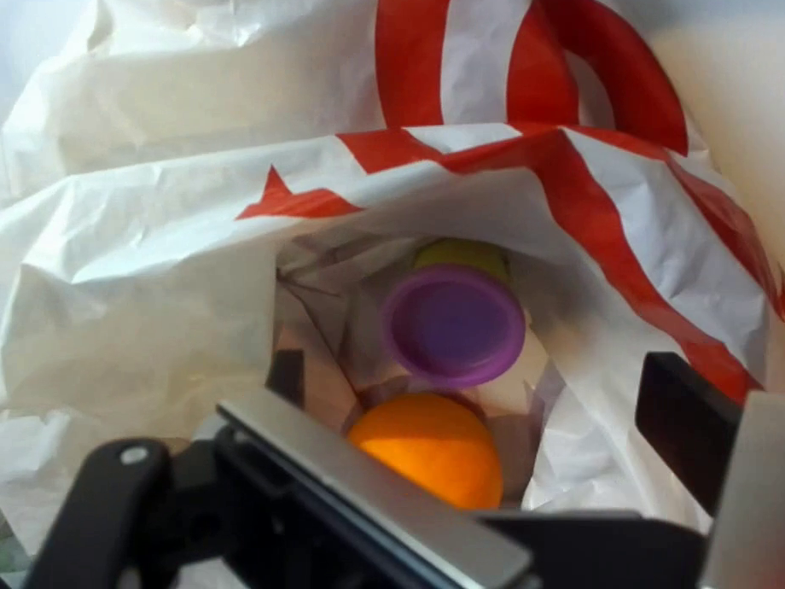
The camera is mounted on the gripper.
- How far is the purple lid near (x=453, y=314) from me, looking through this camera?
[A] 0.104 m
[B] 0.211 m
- B
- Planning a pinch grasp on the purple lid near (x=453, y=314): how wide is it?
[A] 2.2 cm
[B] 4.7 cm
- B
